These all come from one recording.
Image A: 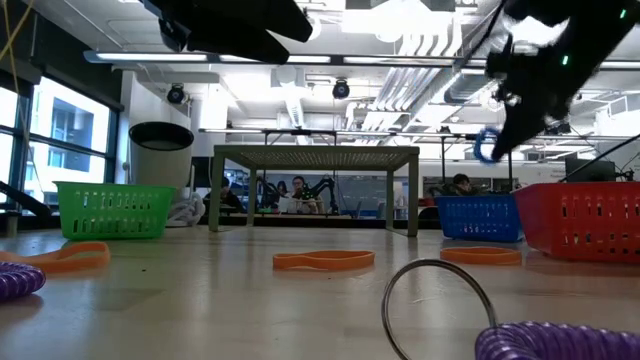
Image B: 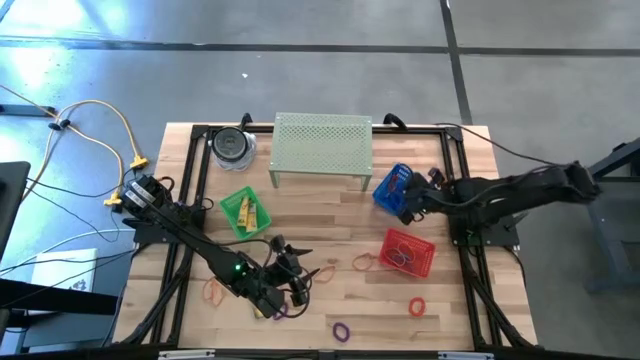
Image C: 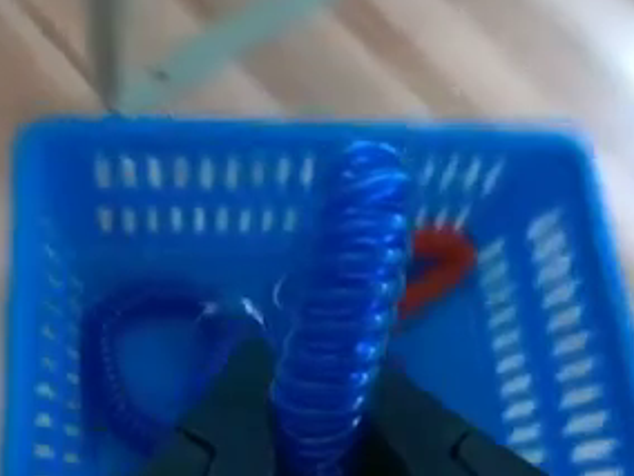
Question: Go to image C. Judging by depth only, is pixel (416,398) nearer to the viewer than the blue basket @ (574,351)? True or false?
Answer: True

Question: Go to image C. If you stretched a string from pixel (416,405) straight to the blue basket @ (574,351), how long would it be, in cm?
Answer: Roughly 13.6 cm

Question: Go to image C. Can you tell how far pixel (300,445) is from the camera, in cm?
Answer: Roughly 7.6 cm

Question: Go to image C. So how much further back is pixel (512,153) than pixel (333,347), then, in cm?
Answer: Roughly 13.0 cm

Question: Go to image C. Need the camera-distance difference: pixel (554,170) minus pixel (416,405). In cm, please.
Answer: Roughly 12.7 cm

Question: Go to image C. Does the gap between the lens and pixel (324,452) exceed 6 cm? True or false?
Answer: True

